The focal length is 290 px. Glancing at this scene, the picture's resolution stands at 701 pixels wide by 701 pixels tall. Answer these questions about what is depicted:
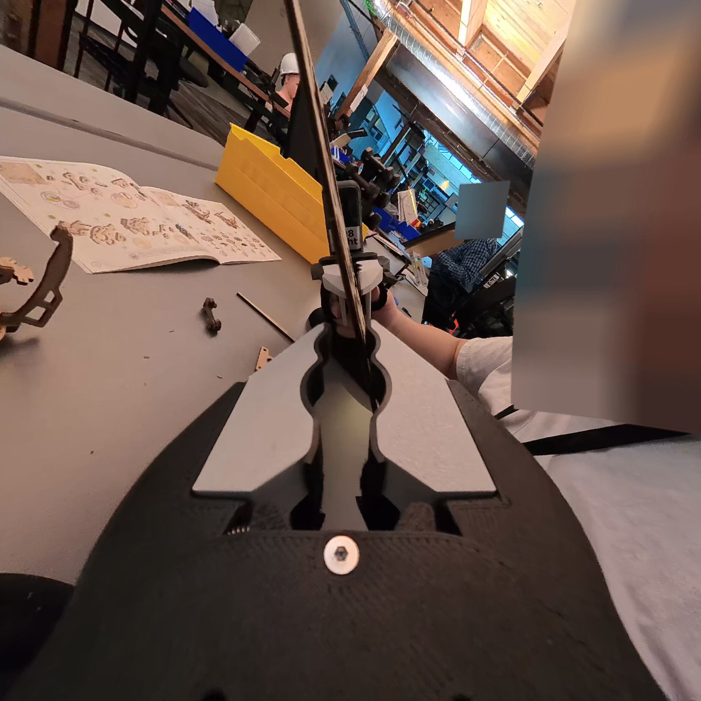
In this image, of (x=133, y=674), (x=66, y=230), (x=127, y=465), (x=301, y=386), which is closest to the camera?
(x=133, y=674)

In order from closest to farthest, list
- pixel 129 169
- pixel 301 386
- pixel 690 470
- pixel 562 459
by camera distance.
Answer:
pixel 301 386, pixel 690 470, pixel 562 459, pixel 129 169

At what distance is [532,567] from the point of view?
0.170 feet

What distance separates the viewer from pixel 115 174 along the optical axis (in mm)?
325

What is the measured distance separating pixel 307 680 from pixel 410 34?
6.846 m

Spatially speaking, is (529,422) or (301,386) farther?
(529,422)

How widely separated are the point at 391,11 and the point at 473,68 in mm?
1530

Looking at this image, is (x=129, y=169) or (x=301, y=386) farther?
(x=129, y=169)

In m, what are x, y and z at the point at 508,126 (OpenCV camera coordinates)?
(2.552, -3.611, 4.741)

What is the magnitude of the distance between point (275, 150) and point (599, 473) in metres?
0.799

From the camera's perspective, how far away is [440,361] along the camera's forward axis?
1.687ft

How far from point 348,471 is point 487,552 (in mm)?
231

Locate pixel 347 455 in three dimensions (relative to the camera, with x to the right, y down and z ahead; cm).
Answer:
(-0.3, 10.0, 28.1)

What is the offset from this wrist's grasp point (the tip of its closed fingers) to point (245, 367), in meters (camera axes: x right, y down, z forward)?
(-0.097, 0.030, 0.121)

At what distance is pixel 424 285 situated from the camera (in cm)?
157.6

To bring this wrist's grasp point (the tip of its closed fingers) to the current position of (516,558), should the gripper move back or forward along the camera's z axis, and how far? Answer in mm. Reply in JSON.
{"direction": "back", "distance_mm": 100}

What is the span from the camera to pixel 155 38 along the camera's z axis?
1.700 m

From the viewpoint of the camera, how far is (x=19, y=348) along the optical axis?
0.552 feet

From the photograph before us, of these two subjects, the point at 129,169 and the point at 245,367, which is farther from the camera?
the point at 129,169

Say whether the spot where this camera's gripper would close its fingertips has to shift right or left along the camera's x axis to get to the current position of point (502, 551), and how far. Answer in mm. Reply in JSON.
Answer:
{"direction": "right", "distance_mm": 28}

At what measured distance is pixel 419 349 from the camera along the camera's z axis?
514 mm

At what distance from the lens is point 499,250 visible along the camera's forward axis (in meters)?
1.684

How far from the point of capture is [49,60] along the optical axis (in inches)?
70.18

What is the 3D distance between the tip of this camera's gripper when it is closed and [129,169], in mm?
435

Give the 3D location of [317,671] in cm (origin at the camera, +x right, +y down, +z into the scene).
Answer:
(-0.4, 4.3, 3.9)

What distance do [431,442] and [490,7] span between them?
6.518 meters

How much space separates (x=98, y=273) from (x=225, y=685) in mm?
297
